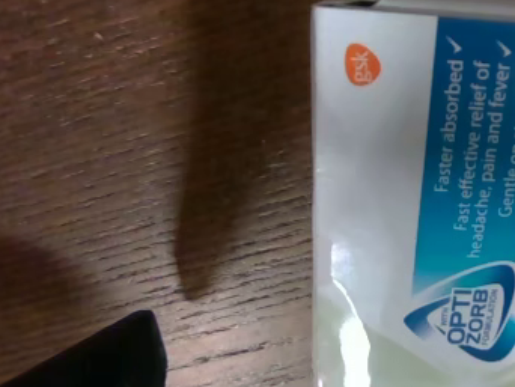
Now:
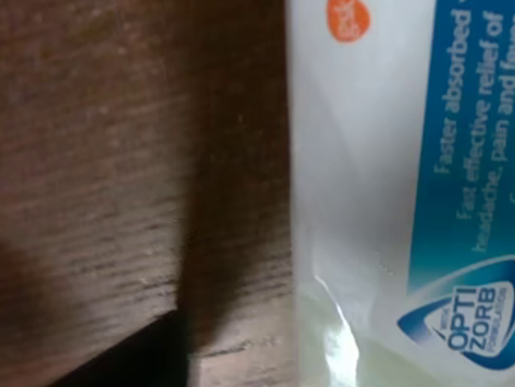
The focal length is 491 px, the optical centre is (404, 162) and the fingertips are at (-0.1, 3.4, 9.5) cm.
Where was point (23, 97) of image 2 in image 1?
[73, 123]
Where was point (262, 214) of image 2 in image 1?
[281, 223]
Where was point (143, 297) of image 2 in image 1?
[172, 300]
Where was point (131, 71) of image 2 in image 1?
[169, 100]
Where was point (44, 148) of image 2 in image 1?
[90, 168]
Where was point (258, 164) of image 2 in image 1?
[278, 180]
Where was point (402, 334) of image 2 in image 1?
[408, 330]
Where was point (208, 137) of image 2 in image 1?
[235, 157]
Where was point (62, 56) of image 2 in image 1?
[109, 88]
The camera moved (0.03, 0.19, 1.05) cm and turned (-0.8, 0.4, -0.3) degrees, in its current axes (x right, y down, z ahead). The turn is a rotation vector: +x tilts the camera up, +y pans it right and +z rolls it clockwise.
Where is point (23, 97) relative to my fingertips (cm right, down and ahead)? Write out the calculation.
Match in image 1: (73, 123)
Lens distortion: small
With the camera's turn undone = (73, 123) rotated by (0.8, -0.4, 0.3) degrees = (68, 114)
Shift in x = 68 - 23 = 45 px
Pixels from centre = 68 - 404 = -336 px
Depth = (focal length * move right - pixels from centre * move ahead) / shift = (491 * 0.03 - (-336) * 1.05) / 45 = (14.73 - (-352.8)) / 45 = 367.53 / 45 = 8.2 cm
Right of the camera = (x - centre x) * depth / focal length = (23 - 404) * 8.2 / 491 = -6.4 cm
Down from the camera = (y - centre y) * depth / focal length = (97 - 162) * 8.2 / 491 = -1.1 cm
Offset = (right, down, depth) - fingertips = (-6.4, -1.1, 8.2) - (-0.1, 3.4, 9.5) = (-6.3, -4.5, -1.3) cm
Would closing now pinch that exact spot? no
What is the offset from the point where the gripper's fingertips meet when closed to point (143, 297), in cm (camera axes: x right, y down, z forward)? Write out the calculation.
Match in image 1: (172, 300)
Lens distortion: small
With the camera's turn undone = (172, 300) rotated by (0.8, -0.4, 0.3) degrees = (168, 292)
Shift in x = 168 - 143 = 25 px
Pixels from centre = 168 - 404 = -236 px
Depth = (focal length * move right - pixels from centre * move ahead) / shift = (491 * 0.03 - (-236) * 1.05) / 25 = (14.73 - (-247.8)) / 25 = 262.53 / 25 = 10.5 cm
Right of the camera = (x - centre x) * depth / focal length = (143 - 404) * 10.5 / 491 = -5.6 cm
Down from the camera = (y - centre y) * depth / focal length = (297 - 162) * 10.5 / 491 = 2.9 cm
Offset = (right, down, depth) - fingertips = (-5.6, 2.9, 10.5) - (-0.1, 3.4, 9.5) = (-5.5, -0.5, 1.0) cm
Would closing now pinch that exact spot? no
